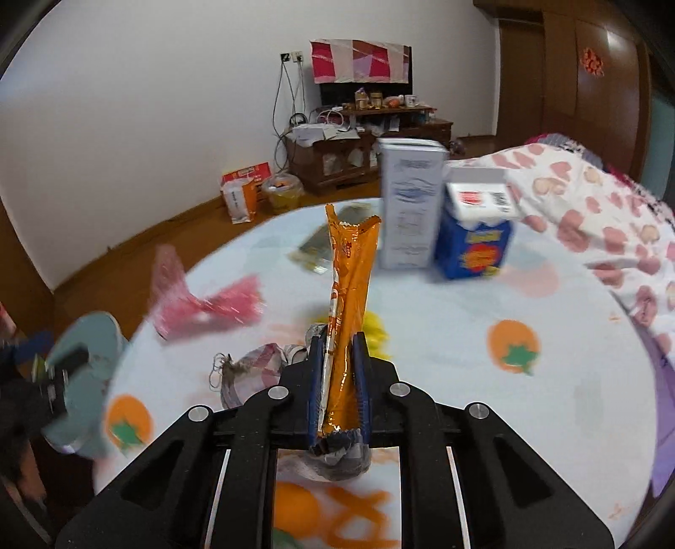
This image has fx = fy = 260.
Camera distance of pixel (132, 227)? (in meters) No need to be exact. Reply in plain English.
Answer:
From the lens, pixel (132, 227) is about 1.5 meters away.
What distance is pixel (278, 150) from the camera at? (in meters) No need to be exact. Reply in plain English.
Answer:
Pixel (278, 150) has a depth from the camera of 1.8 meters.
Pixel (215, 149) — depth? (in meters) No need to be exact. Reply in plain English.
Answer:
Pixel (215, 149) appears at a camera distance of 1.6 meters.
For pixel (215, 89) and pixel (328, 413), whose distance to the camera is larger? Reply in plain English.
Answer:
Given pixel (215, 89) and pixel (328, 413), the farther one from the lens is pixel (215, 89).
